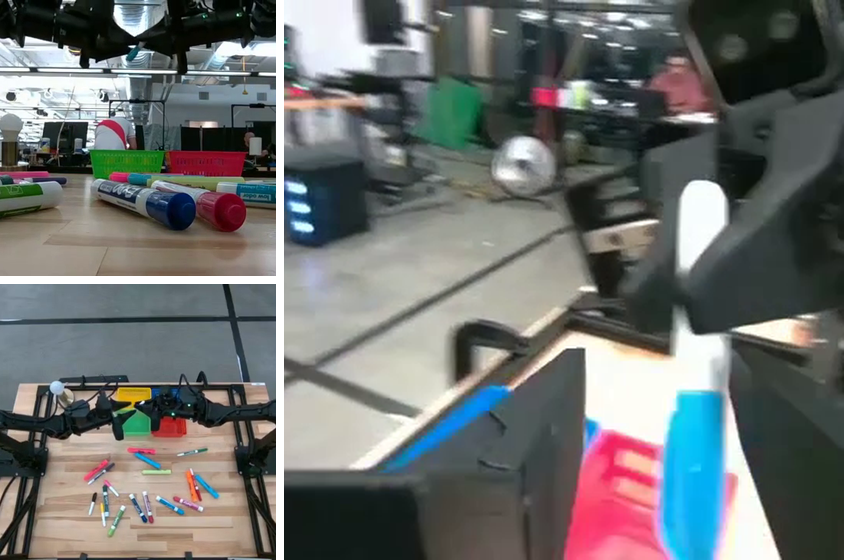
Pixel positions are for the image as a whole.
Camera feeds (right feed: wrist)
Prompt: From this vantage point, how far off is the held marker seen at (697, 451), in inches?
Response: around 4.1 in

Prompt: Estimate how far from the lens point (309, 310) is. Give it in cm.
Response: around 256.4 cm

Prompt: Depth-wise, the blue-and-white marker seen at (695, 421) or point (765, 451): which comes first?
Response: point (765, 451)

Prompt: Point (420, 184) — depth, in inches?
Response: around 175.3 in

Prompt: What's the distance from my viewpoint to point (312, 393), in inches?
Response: around 76.8 in

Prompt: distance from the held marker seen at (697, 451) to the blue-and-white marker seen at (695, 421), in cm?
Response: around 0.7 cm

